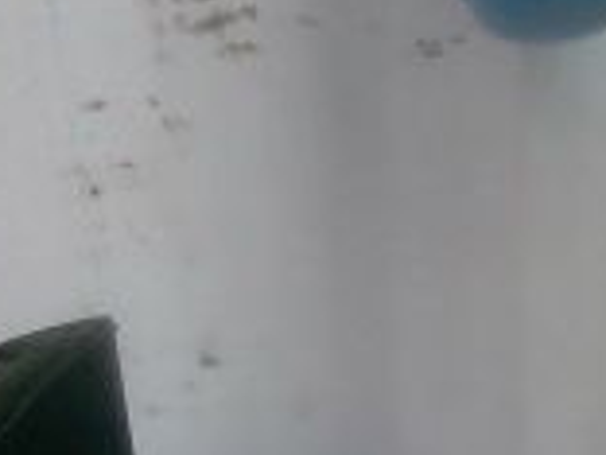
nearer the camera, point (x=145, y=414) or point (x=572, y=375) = point (x=572, y=375)
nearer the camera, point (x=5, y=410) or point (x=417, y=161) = point (x=5, y=410)
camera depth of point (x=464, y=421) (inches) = 12.1
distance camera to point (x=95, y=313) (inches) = 13.5
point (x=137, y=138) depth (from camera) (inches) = 12.9
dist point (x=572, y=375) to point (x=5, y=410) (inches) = 10.0
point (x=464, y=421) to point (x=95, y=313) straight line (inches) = 5.8
